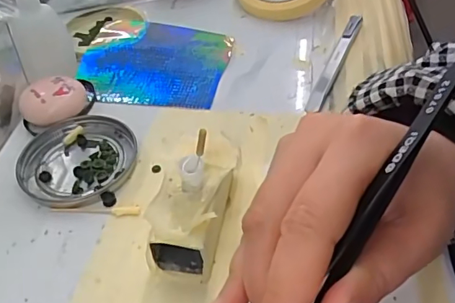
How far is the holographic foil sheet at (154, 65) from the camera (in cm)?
42.1
